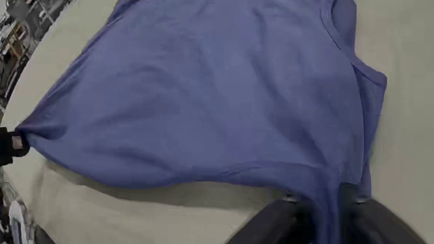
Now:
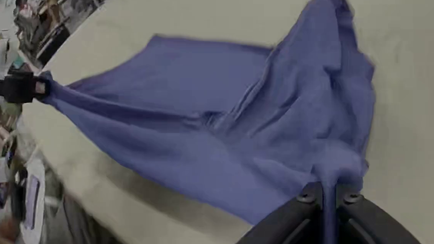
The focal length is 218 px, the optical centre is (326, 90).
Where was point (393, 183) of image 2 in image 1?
[426, 107]
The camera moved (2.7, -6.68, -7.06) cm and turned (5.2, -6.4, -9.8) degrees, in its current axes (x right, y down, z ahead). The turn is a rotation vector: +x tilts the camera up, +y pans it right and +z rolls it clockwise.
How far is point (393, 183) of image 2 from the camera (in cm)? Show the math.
Same point in image 1: (426, 107)
Lens distortion: too large to triangulate
Depth by eye ~ 25.5 cm
